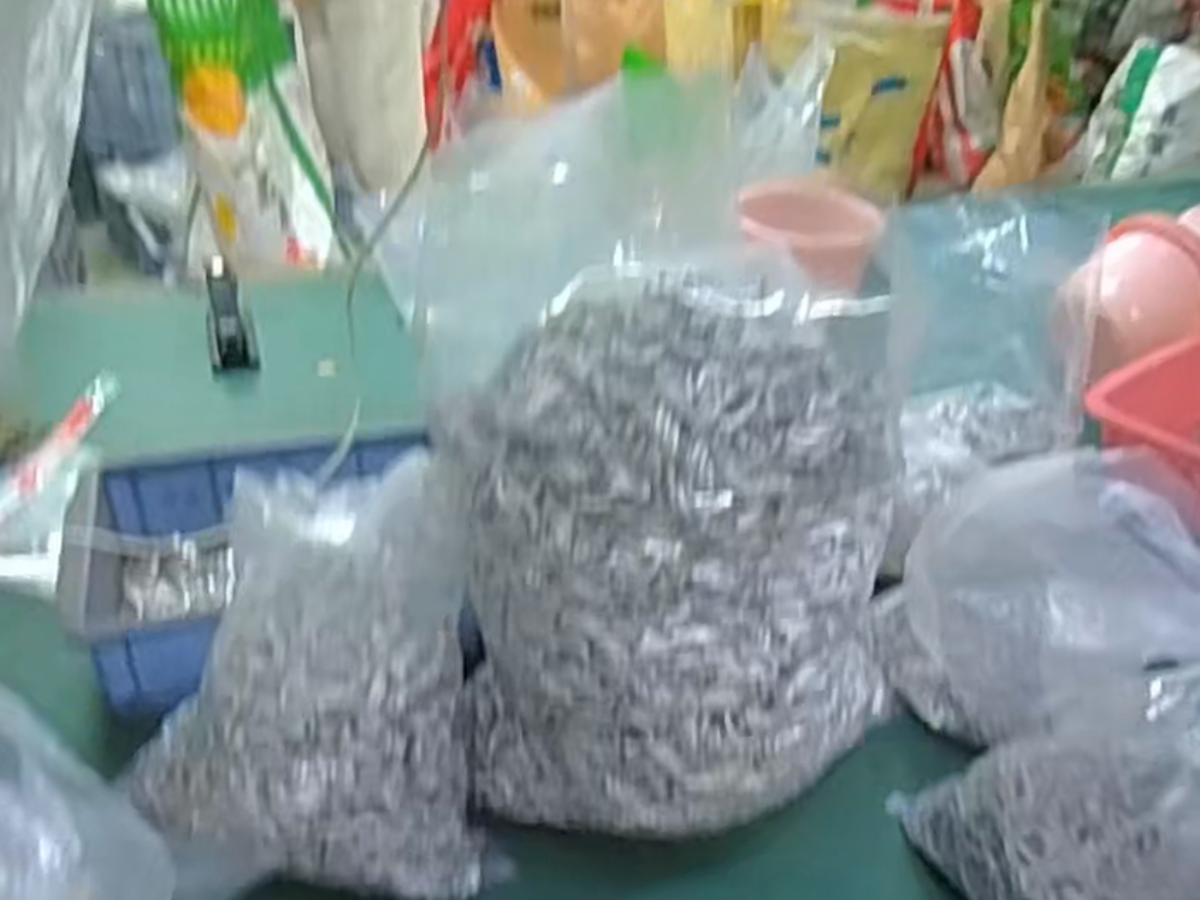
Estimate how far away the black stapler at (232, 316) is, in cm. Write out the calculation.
Endpoints: (214, 254), (237, 372)
Actual size ~ 10.6 cm
Size in the image = sqrt((237 - 214)**2 + (372 - 254)**2) = 120 px
Focal length ~ 1080 px
Distance from the camera = focal length * actual size / size in the image = 1080 * 10.6 / 120 = 95.4 cm
